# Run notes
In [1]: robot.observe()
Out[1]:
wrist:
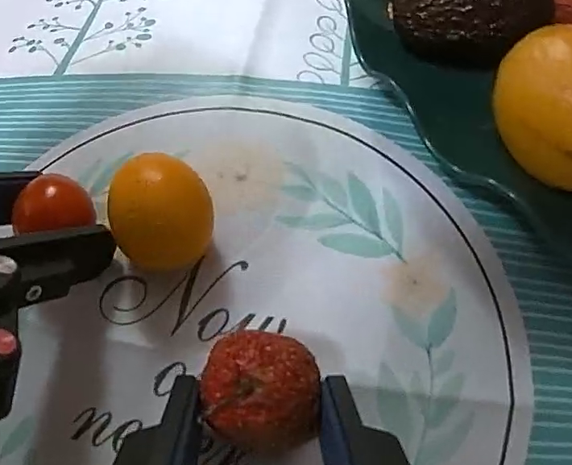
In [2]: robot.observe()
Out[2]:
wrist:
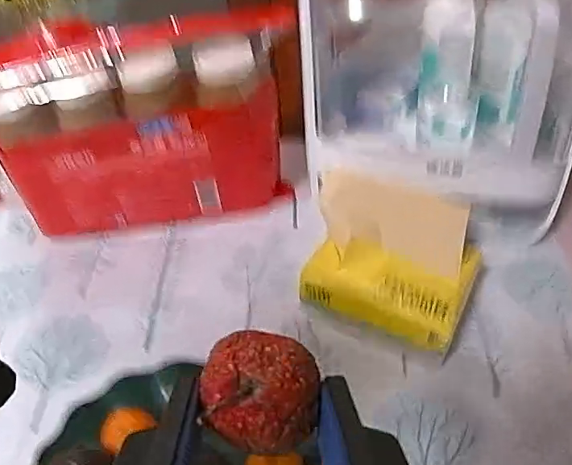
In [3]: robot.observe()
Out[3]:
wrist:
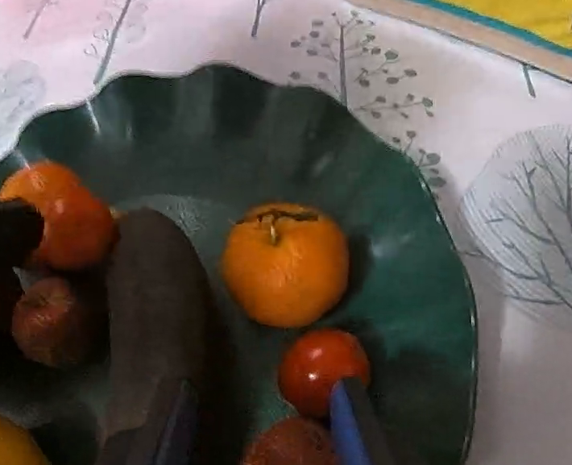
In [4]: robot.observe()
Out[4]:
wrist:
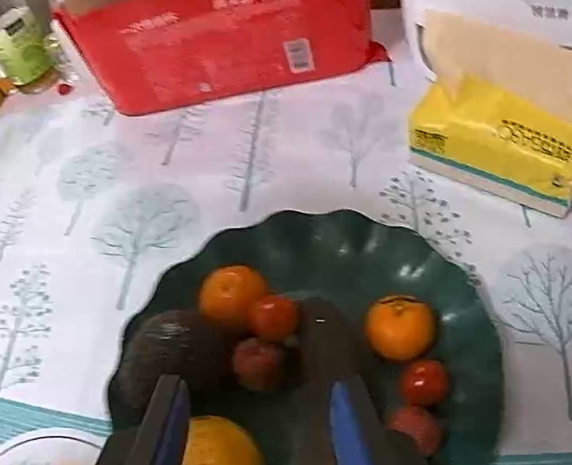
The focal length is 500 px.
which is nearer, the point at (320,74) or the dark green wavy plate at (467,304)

the dark green wavy plate at (467,304)

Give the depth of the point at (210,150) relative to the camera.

about 449 millimetres

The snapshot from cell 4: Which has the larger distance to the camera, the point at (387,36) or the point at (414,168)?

the point at (387,36)

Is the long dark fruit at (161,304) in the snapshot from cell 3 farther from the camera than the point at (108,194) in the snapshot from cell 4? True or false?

false

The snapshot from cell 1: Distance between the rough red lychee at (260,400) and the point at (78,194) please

about 84 millimetres

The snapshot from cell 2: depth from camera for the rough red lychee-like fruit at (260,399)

about 102 millimetres

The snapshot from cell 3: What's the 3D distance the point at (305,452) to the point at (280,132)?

about 116 millimetres

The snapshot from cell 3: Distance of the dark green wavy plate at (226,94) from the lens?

about 194 millimetres

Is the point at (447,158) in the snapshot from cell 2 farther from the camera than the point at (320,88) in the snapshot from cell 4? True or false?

false

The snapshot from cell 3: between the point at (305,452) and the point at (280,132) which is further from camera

the point at (280,132)

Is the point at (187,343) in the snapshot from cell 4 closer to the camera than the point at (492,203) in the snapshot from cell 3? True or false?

false

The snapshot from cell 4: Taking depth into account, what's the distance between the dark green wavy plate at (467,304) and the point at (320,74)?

about 290 millimetres

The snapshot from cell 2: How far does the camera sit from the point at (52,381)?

about 388 millimetres

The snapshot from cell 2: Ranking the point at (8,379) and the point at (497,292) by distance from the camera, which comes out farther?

the point at (497,292)

